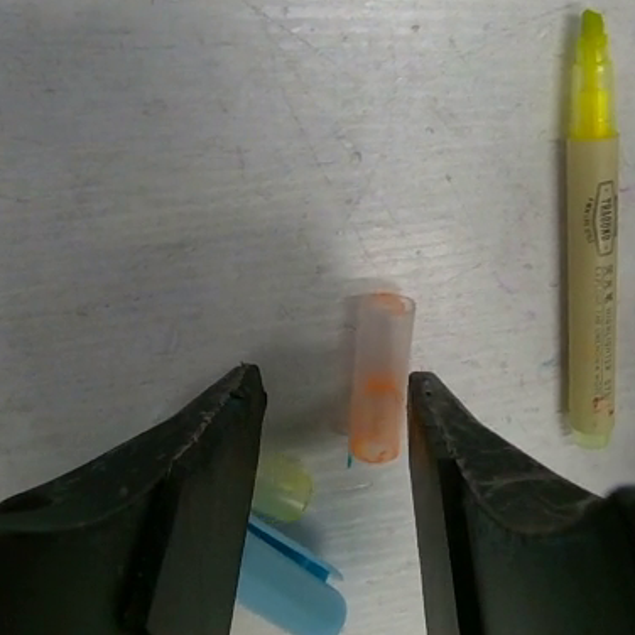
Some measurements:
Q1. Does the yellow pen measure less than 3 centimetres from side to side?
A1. yes

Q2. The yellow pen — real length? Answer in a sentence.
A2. It measures roughly 10.5 centimetres.

